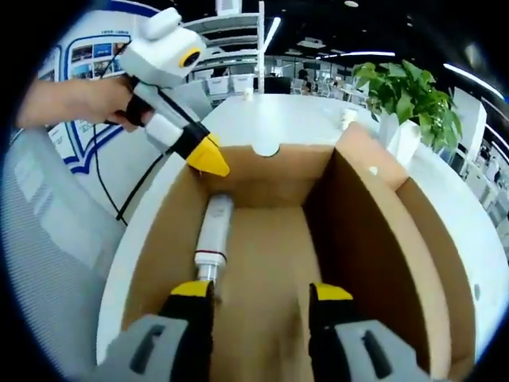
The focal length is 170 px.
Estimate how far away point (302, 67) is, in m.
4.31
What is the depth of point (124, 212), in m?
1.29
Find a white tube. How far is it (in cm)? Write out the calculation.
Location: (212, 231)
Edges: (198, 235), (227, 239)
Apparent size = √((227 - 198)² + (239 - 235)²) = 29 px
True size ≈ 2.9 cm
Depth = focal length × true size / apparent size = 170 × 2.9 / 29 = 17.0 cm
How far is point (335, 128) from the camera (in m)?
0.50
